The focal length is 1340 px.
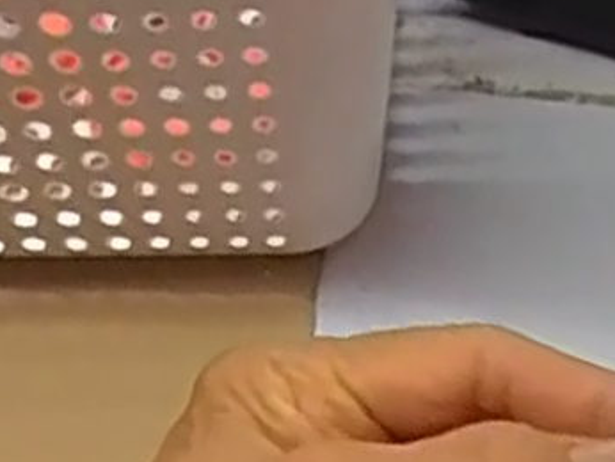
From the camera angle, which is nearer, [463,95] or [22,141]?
[22,141]

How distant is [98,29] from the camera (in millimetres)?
297

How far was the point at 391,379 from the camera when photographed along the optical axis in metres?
0.259

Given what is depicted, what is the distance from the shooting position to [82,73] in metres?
0.312

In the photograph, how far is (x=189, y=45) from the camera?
303 mm

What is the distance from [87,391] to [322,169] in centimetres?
8.5

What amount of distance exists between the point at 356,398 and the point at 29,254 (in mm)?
150

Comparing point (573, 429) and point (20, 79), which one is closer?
point (573, 429)

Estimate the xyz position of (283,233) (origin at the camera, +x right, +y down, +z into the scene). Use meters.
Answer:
(-0.007, 0.001, 0.370)

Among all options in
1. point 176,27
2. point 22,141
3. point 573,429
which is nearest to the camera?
point 573,429

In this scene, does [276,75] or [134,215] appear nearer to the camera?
[276,75]

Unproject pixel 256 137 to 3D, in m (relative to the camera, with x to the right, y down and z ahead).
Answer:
(-0.013, -0.023, 0.333)

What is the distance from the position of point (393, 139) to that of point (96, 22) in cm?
13.6

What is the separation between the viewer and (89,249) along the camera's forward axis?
0.374 metres

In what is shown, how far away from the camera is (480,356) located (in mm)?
258

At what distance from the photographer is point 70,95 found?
1.042 ft

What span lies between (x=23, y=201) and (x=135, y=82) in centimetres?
5.8

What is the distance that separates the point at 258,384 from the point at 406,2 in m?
0.226

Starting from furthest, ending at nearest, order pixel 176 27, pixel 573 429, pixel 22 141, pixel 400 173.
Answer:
1. pixel 400 173
2. pixel 22 141
3. pixel 176 27
4. pixel 573 429

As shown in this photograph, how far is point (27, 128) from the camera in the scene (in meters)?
0.329

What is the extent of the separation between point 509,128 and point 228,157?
4.39 inches

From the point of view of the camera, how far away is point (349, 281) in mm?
380

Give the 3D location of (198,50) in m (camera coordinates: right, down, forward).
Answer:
(-0.025, -0.041, 0.305)
